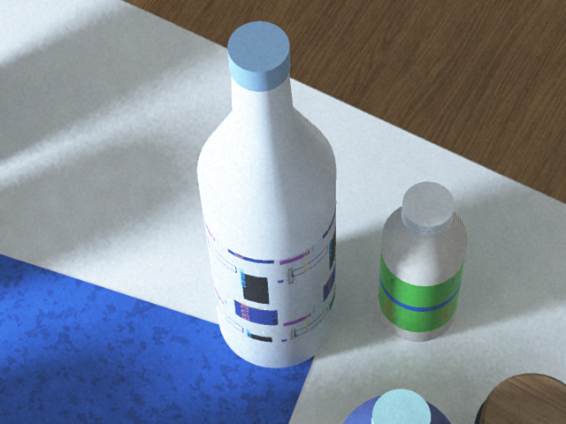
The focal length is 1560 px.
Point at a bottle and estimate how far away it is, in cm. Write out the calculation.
Location: (421, 264)
Edge pixels: (380, 257), (462, 265)
Apparent span = sqrt((462 - 380)^2 + (265 - 257)^2) = 82 px
Real span ≈ 4.9 cm
Depth = focal length * real span / apparent span = 1560 * 4.9 / 82 = 93.2 cm
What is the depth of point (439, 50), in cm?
206.3
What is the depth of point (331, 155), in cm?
85.0
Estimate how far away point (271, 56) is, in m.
0.751
